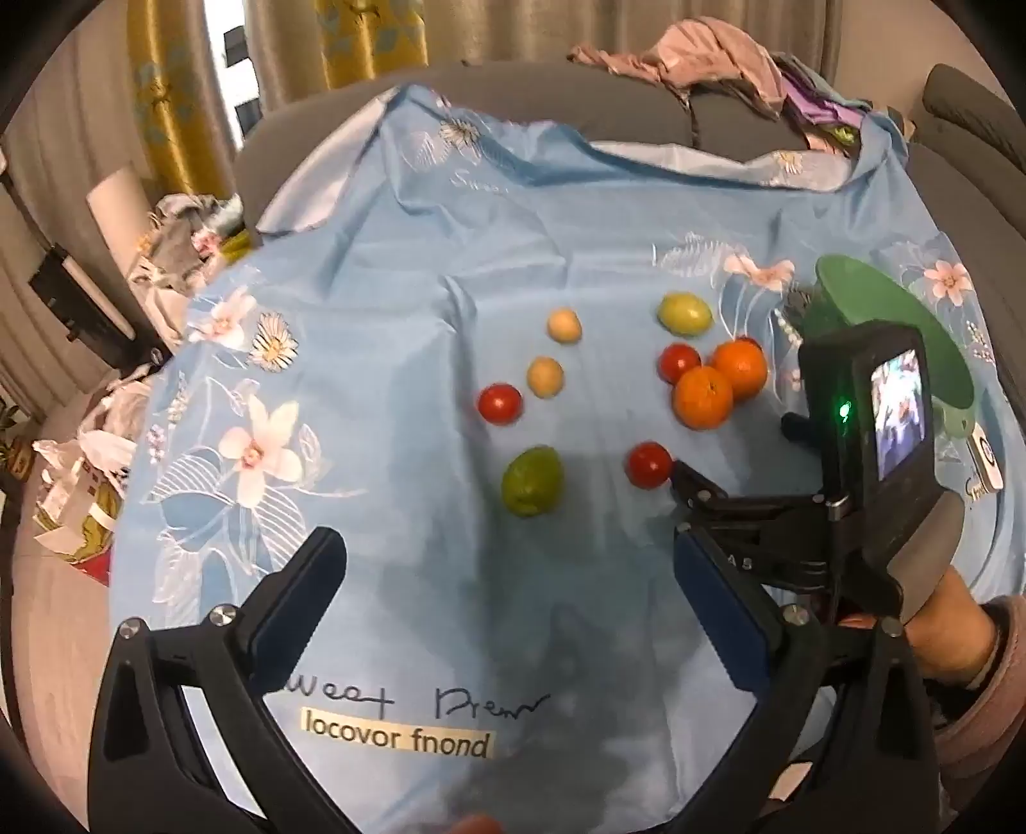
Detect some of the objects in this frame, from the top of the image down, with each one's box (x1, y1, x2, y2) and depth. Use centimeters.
- green fruit: [657, 293, 712, 337]; 29.3 cm
- small yellow fruit: [547, 308, 582, 344]; 28.8 cm
- red cherry tomato: [657, 343, 702, 385]; 26.3 cm
- small yellow fruit: [526, 357, 564, 398]; 26.1 cm
- red cherry tomato: [477, 383, 523, 425]; 24.7 cm
- red cherry tomato: [625, 441, 673, 489]; 21.8 cm
- green fruit: [501, 446, 564, 518]; 20.4 cm

